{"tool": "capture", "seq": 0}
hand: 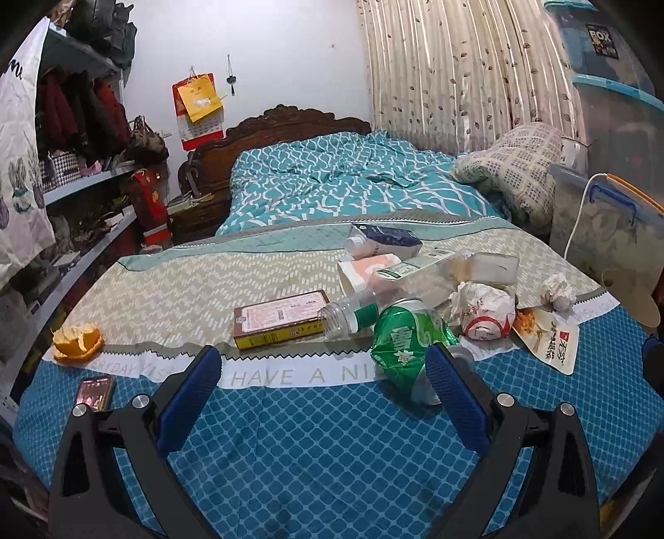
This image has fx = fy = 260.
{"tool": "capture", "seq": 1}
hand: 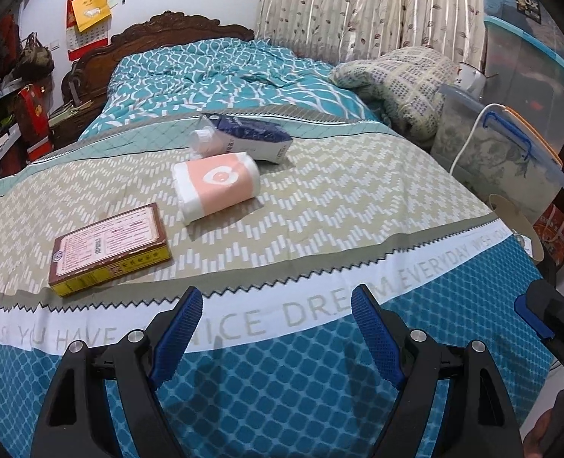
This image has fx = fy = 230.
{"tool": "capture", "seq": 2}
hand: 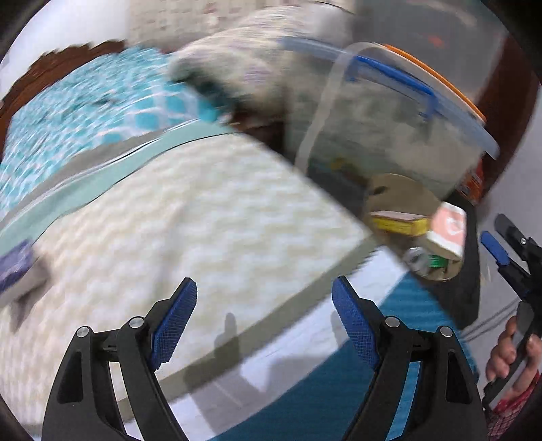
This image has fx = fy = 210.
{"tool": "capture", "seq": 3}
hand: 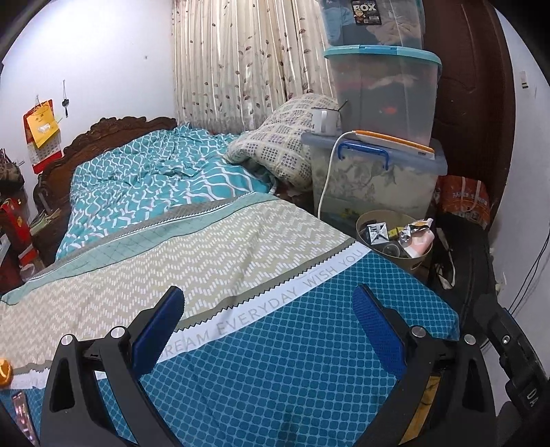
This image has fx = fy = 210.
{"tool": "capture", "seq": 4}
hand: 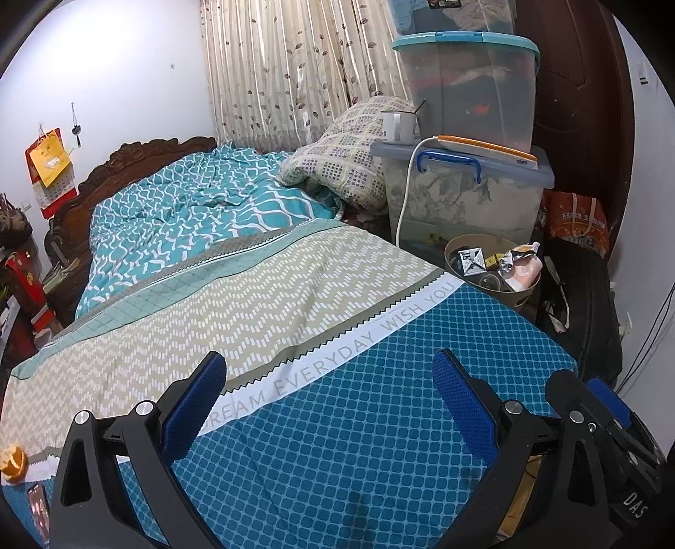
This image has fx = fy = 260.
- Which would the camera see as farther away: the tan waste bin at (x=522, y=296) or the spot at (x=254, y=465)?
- The farther one is the tan waste bin at (x=522, y=296).
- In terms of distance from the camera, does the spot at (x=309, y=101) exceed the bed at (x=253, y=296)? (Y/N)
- Y
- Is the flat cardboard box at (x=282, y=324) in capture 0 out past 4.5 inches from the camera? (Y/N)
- Y
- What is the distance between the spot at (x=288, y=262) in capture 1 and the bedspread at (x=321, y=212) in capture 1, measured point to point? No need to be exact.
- 3 inches
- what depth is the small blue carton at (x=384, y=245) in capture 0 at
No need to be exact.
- I'd estimate 15 inches.
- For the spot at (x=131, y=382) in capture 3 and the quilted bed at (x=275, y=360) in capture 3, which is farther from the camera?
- The quilted bed at (x=275, y=360) in capture 3 is more distant.
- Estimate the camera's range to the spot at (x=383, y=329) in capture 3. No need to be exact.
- 3 inches or so.
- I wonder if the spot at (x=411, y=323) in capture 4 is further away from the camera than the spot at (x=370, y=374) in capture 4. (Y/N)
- Y
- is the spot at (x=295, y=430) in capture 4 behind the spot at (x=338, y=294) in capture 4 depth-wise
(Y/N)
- N
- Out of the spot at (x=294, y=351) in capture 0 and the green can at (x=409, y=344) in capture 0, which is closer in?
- The green can at (x=409, y=344) in capture 0.
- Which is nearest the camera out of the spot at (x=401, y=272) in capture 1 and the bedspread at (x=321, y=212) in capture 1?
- The spot at (x=401, y=272) in capture 1 is closer to the camera.
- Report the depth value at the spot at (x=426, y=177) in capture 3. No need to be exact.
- The camera is 17 inches from the spot at (x=426, y=177) in capture 3.
